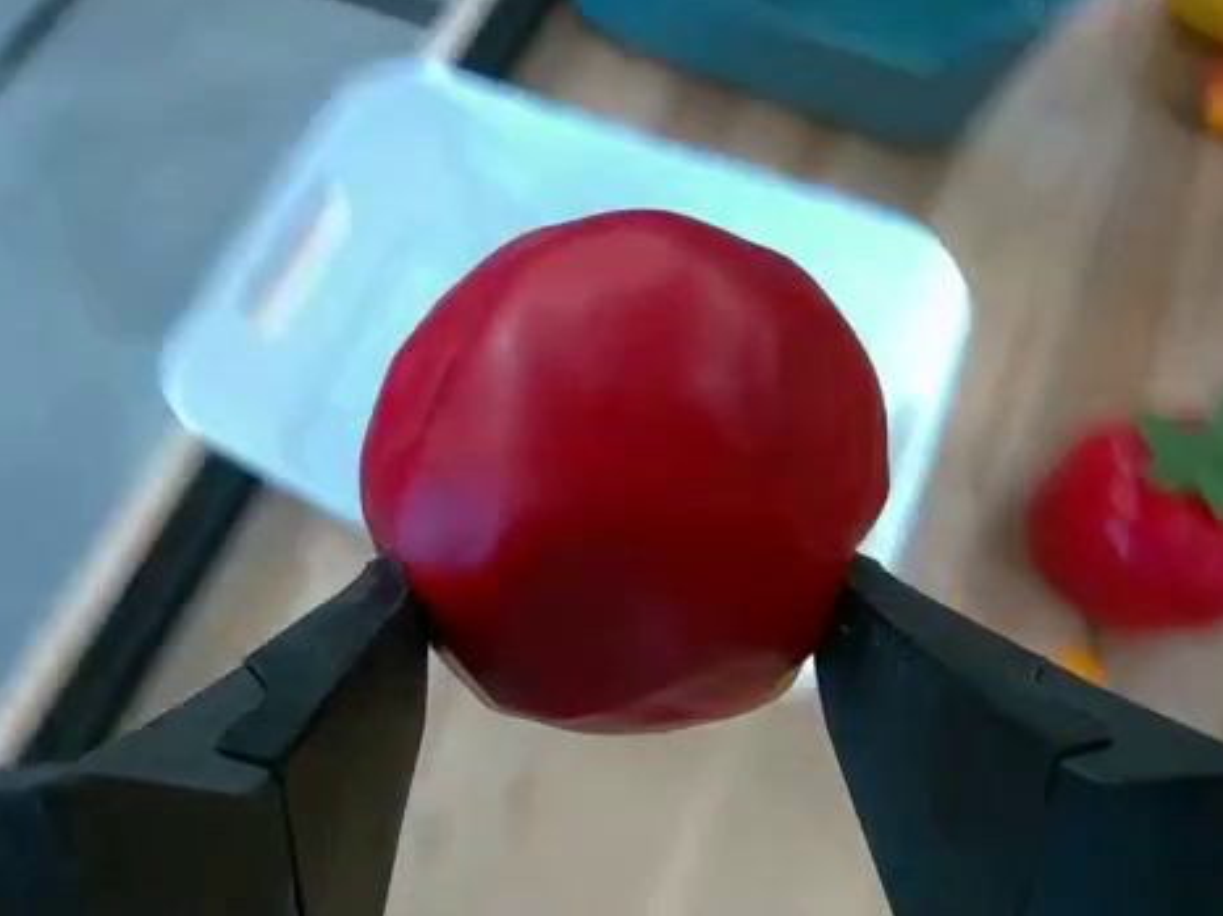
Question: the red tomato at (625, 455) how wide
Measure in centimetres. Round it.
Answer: 5 cm

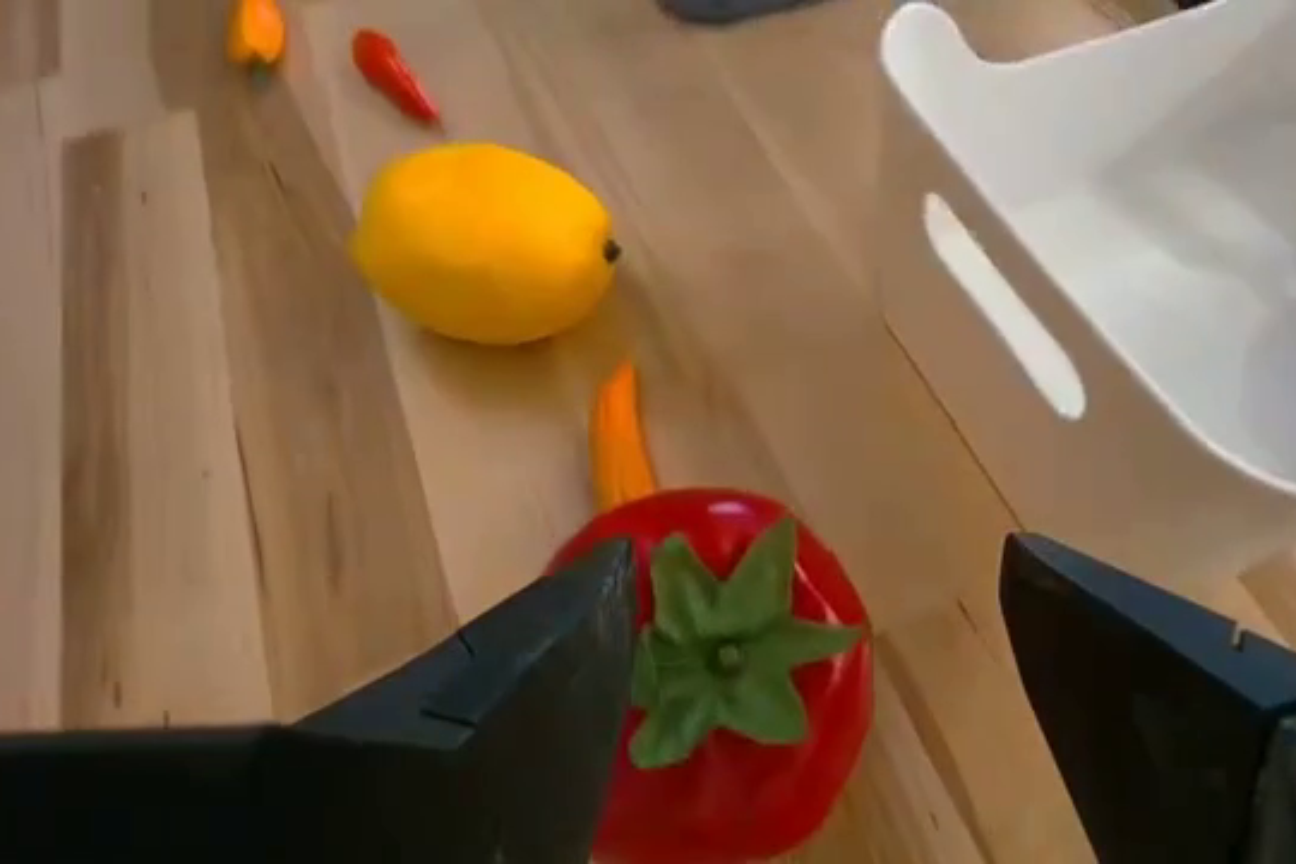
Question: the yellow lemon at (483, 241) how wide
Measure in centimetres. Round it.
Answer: 7 cm

